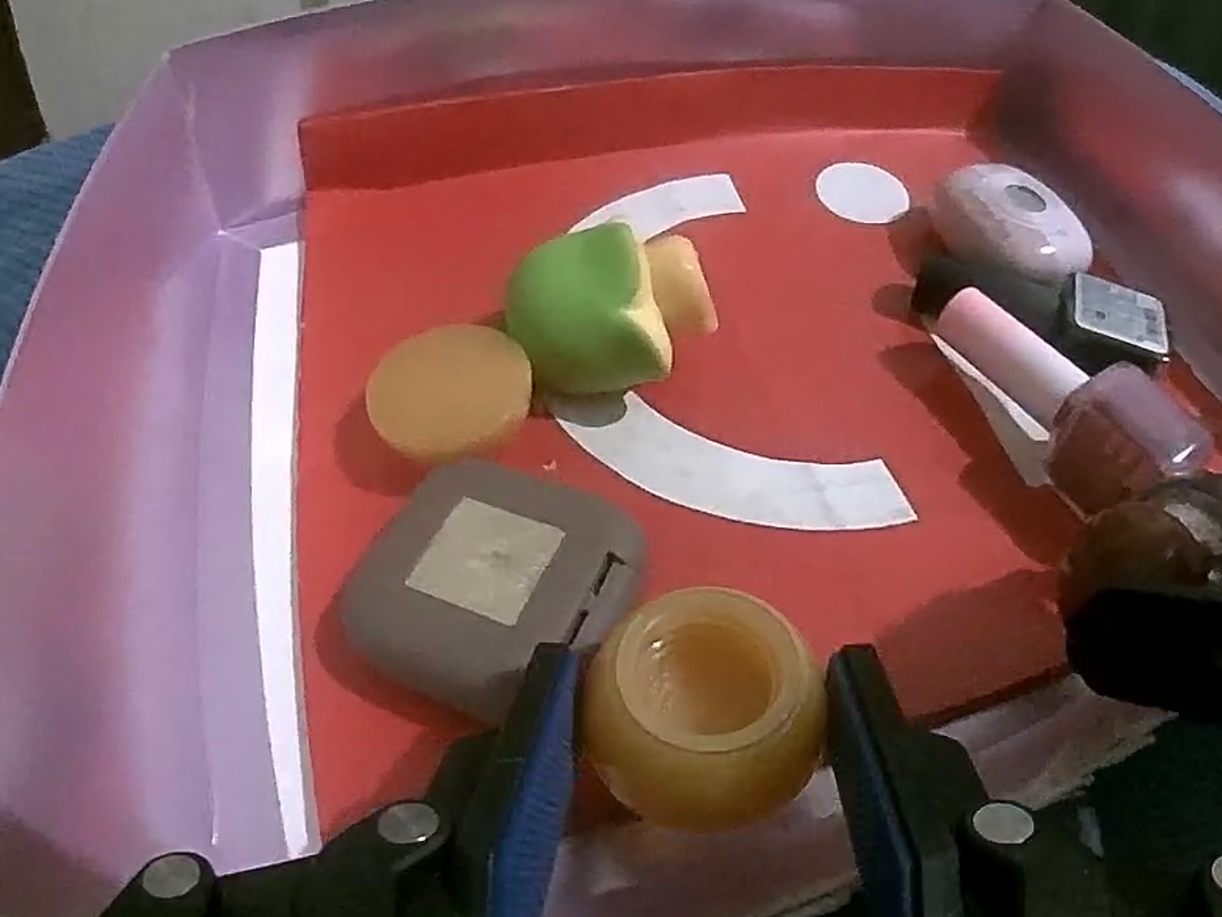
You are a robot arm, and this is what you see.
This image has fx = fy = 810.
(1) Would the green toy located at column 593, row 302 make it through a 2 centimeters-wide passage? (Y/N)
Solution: N
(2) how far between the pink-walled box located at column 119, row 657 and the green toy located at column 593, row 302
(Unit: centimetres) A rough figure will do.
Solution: about 12 centimeters
